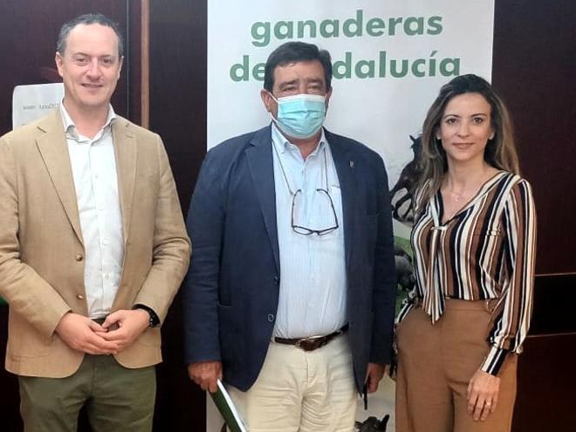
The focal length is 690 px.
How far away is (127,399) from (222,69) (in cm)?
133

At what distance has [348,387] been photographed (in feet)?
7.69

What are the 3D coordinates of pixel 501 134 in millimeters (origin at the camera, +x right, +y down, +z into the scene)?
(716, -272, 2297)

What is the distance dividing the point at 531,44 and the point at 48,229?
211 centimetres

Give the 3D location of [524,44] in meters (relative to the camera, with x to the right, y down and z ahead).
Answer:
(1.01, -0.73, 2.92)

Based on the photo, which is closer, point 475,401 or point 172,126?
point 475,401

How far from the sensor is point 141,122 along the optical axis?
2.78 metres

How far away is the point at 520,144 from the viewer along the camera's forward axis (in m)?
2.97

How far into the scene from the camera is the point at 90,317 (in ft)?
6.84

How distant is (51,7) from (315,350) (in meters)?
1.70

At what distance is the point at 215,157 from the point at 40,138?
56cm

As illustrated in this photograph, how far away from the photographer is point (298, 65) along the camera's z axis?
7.51ft

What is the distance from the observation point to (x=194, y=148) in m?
2.82

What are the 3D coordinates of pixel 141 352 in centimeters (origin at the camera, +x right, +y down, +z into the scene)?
(-45, 42, 213)

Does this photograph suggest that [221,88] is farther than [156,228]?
Yes

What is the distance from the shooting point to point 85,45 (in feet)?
6.73

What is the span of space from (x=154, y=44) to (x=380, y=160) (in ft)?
3.40

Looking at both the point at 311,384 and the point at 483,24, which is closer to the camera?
the point at 311,384

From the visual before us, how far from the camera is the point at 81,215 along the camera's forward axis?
2.05m

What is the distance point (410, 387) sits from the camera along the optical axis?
7.57 feet

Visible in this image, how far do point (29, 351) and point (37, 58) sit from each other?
1.28 m
